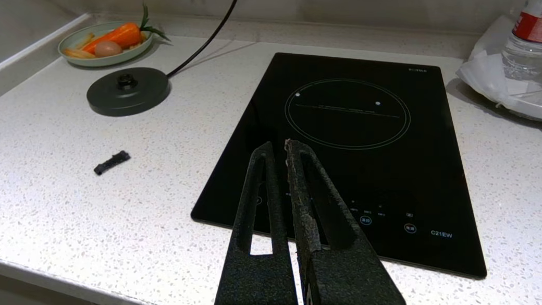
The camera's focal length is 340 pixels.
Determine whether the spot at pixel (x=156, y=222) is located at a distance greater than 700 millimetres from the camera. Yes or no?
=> no
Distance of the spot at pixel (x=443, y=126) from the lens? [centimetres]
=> Its depth is about 49.8 centimetres.
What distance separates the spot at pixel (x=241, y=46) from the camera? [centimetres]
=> Its depth is about 72.6 centimetres.
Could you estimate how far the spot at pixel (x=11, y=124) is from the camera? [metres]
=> I'd say 0.533 metres.
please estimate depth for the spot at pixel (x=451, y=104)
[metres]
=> The spot at pixel (x=451, y=104) sits about 0.550 metres away.
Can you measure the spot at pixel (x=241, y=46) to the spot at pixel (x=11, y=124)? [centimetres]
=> Best guess: 45.0 centimetres.
